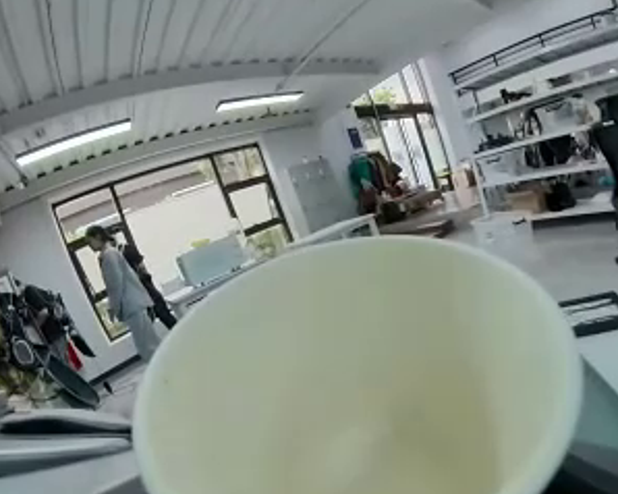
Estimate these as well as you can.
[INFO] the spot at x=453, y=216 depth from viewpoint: 178.6 inches
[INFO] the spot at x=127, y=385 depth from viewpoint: 132.4 inches
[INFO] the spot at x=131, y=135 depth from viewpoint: 167.3 inches
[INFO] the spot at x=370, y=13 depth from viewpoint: 122.1 inches
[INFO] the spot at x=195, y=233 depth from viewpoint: 205.7 inches
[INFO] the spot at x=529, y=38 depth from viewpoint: 242.5 inches
